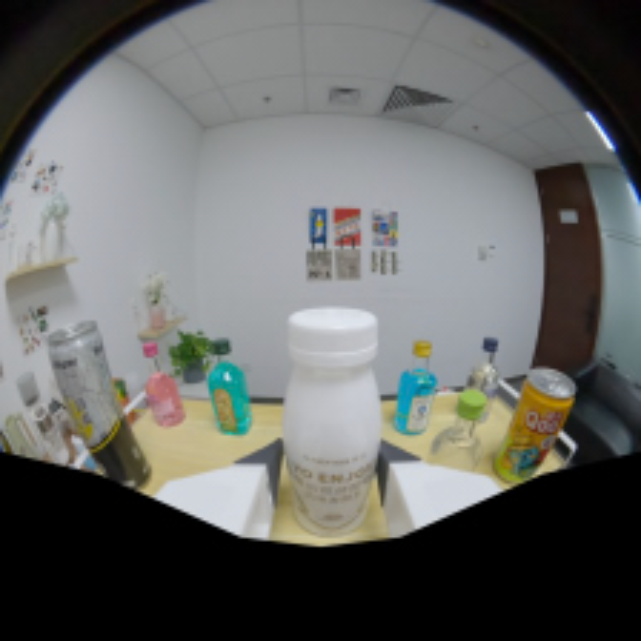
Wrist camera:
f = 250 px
The Euclidean distance from the teal bottle at column 227, row 396 to the blue bottle at column 416, row 399 measures 18.2 cm.
The Euclidean distance from the pale yellow shelf at column 187, row 447 to the pink bottle at column 161, row 393 measures 6.6 cm.
The Euclidean distance from the small potted plant at column 190, row 356 to point column 247, row 281 measures 84.2 cm.
The Euclidean distance from the white milk bottle at column 333, row 430 to the green cap at column 470, row 404 measures 8.4 cm.
